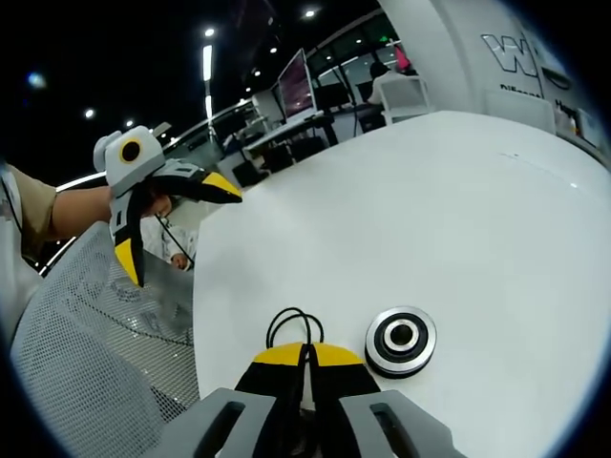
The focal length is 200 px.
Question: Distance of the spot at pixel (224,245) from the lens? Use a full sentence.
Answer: The spot at pixel (224,245) sits 308 mm from the camera.

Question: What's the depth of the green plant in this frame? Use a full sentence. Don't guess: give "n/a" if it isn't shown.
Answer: n/a

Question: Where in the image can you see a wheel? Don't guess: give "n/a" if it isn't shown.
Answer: (401,340)

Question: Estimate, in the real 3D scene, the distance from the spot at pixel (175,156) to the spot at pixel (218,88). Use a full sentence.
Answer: The direct distance between the spot at pixel (175,156) and the spot at pixel (218,88) works out to 1822 mm.

